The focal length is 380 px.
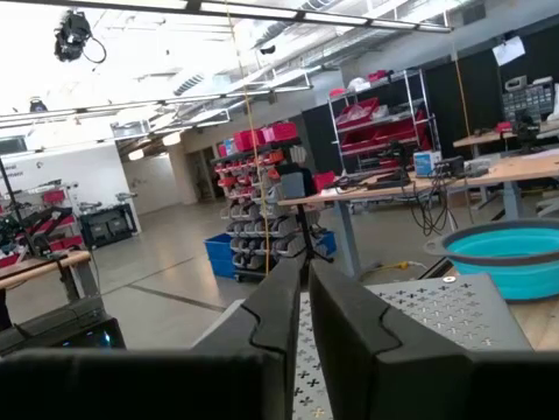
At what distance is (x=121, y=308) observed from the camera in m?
3.685

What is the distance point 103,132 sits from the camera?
5.008 m

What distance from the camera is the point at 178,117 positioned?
5393mm

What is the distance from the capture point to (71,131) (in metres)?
4.830

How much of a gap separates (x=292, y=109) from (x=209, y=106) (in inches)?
51.41

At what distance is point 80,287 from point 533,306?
8.712 ft

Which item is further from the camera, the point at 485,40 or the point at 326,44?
the point at 326,44

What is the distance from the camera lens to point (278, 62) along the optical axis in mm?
5395

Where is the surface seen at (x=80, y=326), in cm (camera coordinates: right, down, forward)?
(-106.4, 62.0, 197.4)

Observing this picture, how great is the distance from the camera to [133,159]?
17.272 feet

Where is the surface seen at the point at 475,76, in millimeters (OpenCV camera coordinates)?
(2408, -1640, 4677)

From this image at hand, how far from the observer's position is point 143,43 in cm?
428.4

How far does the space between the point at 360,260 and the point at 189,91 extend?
11.139ft

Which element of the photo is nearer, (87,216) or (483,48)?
(483,48)

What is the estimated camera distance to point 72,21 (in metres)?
3.294

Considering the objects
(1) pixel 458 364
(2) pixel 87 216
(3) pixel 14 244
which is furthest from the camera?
(2) pixel 87 216

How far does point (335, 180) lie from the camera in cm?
301.7

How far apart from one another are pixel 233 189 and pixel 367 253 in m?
1.455

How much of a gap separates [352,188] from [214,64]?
350.8 cm

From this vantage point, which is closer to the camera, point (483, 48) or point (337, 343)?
point (337, 343)

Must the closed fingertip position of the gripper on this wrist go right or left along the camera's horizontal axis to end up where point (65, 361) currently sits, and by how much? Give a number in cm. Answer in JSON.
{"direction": "left", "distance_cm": 2.7}

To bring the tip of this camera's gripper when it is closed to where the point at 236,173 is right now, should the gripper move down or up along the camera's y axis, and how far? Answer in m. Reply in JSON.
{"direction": "up", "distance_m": 0.361}

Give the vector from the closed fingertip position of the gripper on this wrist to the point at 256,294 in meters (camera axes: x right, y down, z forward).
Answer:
(-0.012, -0.002, -0.029)

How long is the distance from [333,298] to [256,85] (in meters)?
5.747

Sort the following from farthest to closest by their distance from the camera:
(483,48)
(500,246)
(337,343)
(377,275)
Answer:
(483,48), (377,275), (500,246), (337,343)

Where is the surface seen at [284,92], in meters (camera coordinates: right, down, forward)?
(0.074, -1.800, 5.822)

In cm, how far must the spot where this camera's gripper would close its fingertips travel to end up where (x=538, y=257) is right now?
51.5
